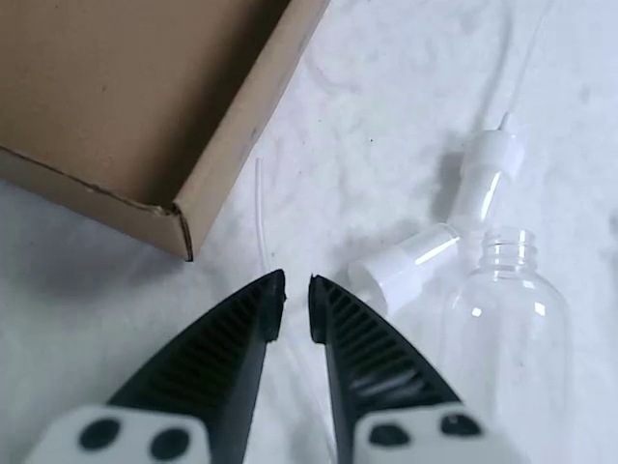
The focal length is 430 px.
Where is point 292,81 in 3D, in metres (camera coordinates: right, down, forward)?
(-0.012, -0.075, 0.217)

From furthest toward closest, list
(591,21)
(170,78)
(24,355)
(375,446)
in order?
(591,21) > (170,78) > (24,355) > (375,446)

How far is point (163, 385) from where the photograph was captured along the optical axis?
0.090m

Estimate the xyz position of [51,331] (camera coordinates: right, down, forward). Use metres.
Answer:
(-0.097, 0.036, 0.160)

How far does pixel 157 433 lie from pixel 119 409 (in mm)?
11

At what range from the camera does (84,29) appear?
19.6cm

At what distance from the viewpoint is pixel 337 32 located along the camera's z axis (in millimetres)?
230

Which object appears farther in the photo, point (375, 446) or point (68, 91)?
point (68, 91)

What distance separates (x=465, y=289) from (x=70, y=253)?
16.9cm

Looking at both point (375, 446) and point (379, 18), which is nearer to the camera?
point (375, 446)

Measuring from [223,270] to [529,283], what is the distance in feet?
0.465

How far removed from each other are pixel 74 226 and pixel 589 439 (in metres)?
0.234

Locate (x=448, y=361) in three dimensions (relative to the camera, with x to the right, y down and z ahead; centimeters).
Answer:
(5.8, 5.6, 19.1)

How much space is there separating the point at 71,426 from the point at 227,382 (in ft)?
0.095

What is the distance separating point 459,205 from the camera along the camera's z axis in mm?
212

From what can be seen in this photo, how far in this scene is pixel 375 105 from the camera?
0.221 meters

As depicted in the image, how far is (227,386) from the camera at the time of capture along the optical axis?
9.1cm

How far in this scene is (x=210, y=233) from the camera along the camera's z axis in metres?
0.183

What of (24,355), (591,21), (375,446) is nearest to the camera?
(375,446)

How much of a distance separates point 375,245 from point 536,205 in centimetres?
8.9

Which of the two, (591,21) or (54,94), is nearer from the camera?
(54,94)

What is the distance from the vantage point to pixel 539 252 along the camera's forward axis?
8.50 inches

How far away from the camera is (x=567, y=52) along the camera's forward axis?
263mm
